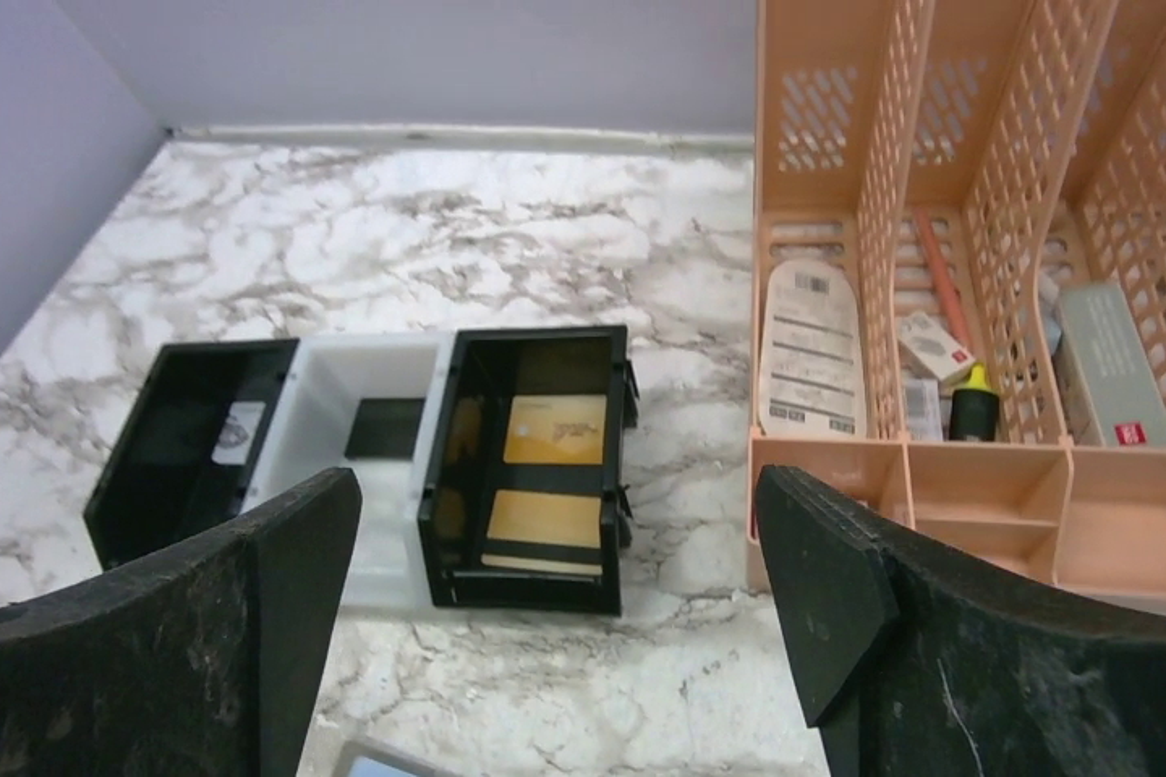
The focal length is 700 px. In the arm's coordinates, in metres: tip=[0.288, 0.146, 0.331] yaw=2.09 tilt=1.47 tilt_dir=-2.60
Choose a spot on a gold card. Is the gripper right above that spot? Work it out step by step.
Gold card: at (553, 421)
Where the gripper would land: (676, 719)
Gap right in the picture ≈ -0.075 m
Gap up in the picture ≈ 0.205 m
Picture right, in the arm's axes = (cos(yaw), sin(yaw)) = (cos(2.09), sin(2.09)) = (-0.496, 0.868)
Picture up, in the arm's axes = (-sin(yaw), cos(yaw)) = (-0.868, -0.496)
Move = gap right × picture right + gap up × picture up = -0.075 × (-0.496, 0.868) + 0.205 × (-0.868, -0.496) = (-0.141, -0.167) m
New position = tip + move = (0.288, 0.146) + (-0.141, -0.167) = (0.147, -0.021) m
Length of the move = √((-0.141)² + (-0.167)²) = 0.219 m
Lined up (within 0.02 m)? 0.219 ≥ 0.02, so no
